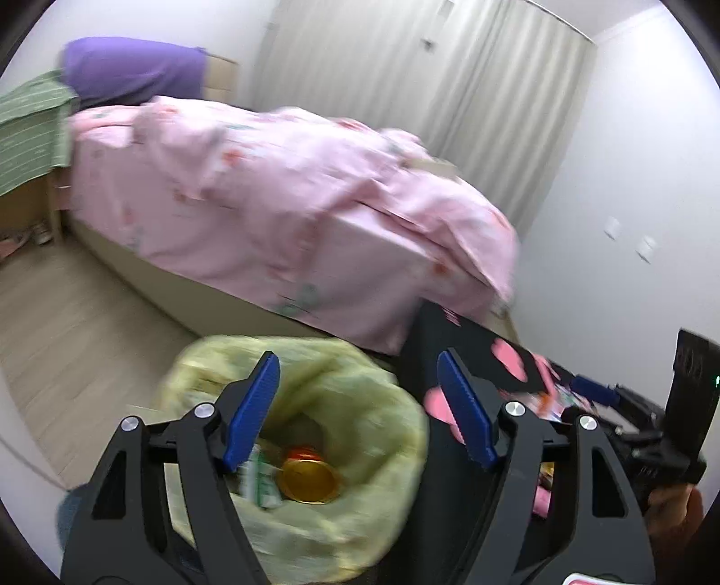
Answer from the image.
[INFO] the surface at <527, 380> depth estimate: 15.4 inches
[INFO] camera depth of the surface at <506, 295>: 16.7 inches
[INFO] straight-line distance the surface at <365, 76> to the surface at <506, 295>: 86.6 inches
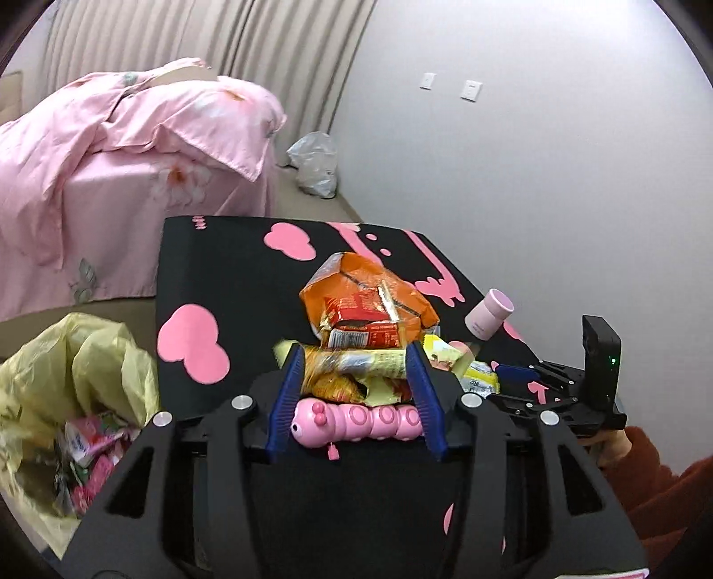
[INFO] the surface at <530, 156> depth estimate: 25.7 inches
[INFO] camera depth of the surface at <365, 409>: 7.8 inches
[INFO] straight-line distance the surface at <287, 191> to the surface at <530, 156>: 59.0 inches
